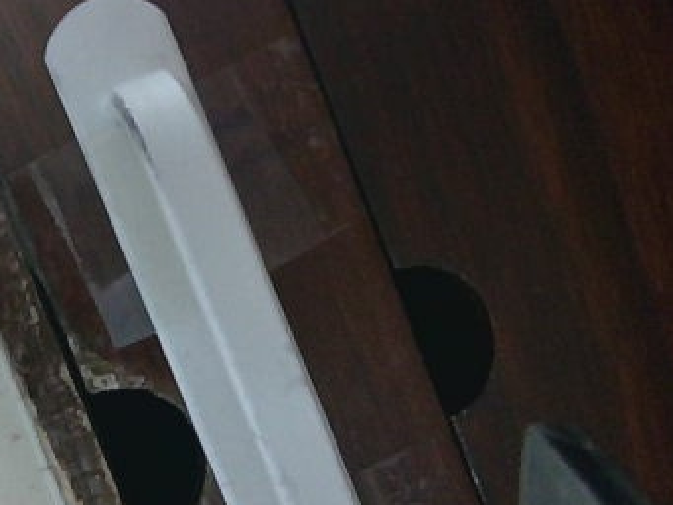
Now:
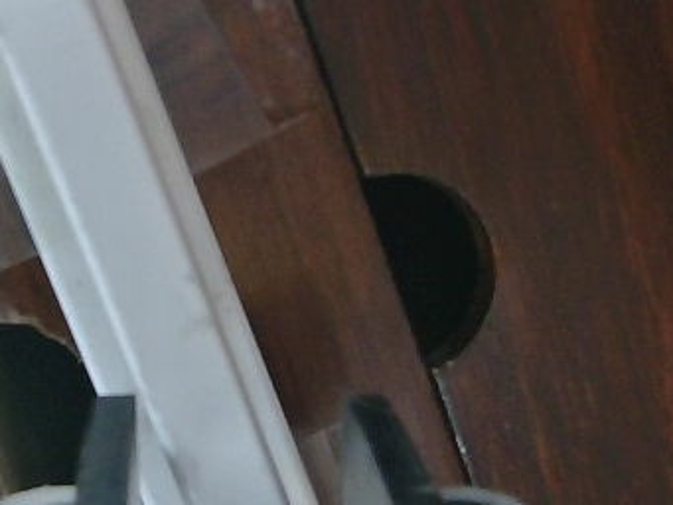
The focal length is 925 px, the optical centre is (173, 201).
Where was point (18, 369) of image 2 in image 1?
[137, 424]
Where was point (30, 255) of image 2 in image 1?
[149, 333]
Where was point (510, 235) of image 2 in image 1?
[504, 312]
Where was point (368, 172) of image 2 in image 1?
[396, 266]
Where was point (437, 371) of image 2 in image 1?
[454, 419]
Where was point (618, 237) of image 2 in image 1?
[585, 311]
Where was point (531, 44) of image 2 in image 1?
[513, 168]
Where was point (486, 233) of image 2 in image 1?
[486, 311]
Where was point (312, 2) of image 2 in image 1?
[352, 140]
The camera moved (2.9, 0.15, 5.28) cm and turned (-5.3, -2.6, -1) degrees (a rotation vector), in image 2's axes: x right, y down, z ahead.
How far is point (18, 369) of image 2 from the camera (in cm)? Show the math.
In image 1: (137, 424)
Lens distortion: small
With the camera's turn undone = (137, 424) rotated by (5.3, 2.6, 1) degrees = (176, 335)
Shift in x = 176 - 18 = 158 px
Pixels from centre = 176 - 173 = 3 px
Depth = (focal length * move right - pixels from centre * move ahead) / shift = (925 * 2.9 - 3 * 5.28) / 158 = (2682.5 - 15.84) / 158 = 2666.66 / 158 = 16.9 cm
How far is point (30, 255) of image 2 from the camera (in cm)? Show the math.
In image 1: (149, 333)
Lens distortion: small
With the camera's turn undone = (149, 333) rotated by (5.3, 2.6, 1) degrees = (190, 246)
Shift in x = 190 - 30 = 160 px
Pixels from centre = 190 - 173 = 17 px
Depth = (focal length * move right - pixels from centre * move ahead) / shift = (925 * 2.9 - 17 * 5.28) / 160 = (2682.5 - 89.76) / 160 = 2592.74 / 160 = 16.2 cm
